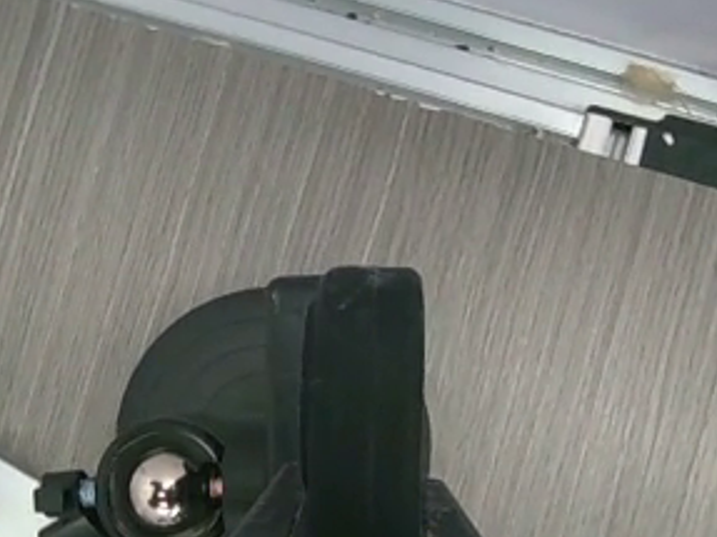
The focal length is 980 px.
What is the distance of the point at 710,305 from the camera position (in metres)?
0.35

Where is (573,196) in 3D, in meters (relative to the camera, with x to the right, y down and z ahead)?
(0.078, -0.026, 0.357)

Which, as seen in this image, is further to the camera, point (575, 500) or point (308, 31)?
point (308, 31)

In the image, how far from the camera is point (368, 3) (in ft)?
1.38

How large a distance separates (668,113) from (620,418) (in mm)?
128

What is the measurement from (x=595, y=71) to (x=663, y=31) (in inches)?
1.24

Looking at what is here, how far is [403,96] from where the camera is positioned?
375 mm

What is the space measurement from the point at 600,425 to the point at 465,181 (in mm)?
101

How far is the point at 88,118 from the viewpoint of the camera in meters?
0.38

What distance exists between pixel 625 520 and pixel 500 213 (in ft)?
0.39

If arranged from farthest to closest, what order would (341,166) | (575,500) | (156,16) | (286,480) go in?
(156,16) → (341,166) → (575,500) → (286,480)

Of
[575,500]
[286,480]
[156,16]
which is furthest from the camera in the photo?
[156,16]

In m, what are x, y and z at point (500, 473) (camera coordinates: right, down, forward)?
(0.051, 0.073, 0.344)

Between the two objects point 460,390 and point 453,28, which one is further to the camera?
point 453,28

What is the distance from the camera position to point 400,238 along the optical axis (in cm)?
35.9

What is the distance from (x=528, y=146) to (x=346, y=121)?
67 mm

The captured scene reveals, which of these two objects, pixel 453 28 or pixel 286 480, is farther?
pixel 453 28

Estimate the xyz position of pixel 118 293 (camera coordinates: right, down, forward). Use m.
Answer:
(-0.088, 0.010, 0.365)

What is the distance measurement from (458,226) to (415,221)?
0.01m

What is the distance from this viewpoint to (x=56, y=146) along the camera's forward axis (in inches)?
14.76

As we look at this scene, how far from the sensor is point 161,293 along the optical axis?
364 mm

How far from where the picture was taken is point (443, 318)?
0.35 metres

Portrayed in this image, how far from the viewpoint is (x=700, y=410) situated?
1.123ft
